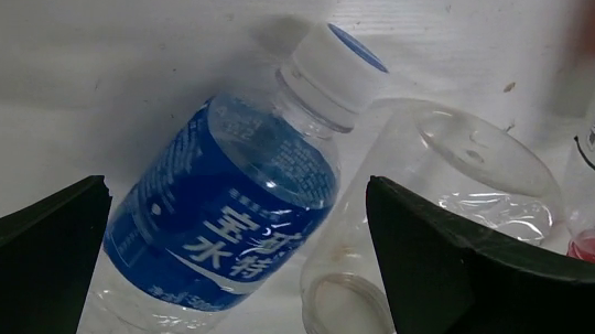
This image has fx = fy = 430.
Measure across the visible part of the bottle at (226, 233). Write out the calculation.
True size: about 5.6 cm
Edge pixels: (152, 165), (269, 273)
Apparent size = sqrt((269 - 152)^2 + (273 - 165)^2) = 159 px
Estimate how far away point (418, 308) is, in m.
0.104
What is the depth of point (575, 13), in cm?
17.7
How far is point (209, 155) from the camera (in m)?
0.135
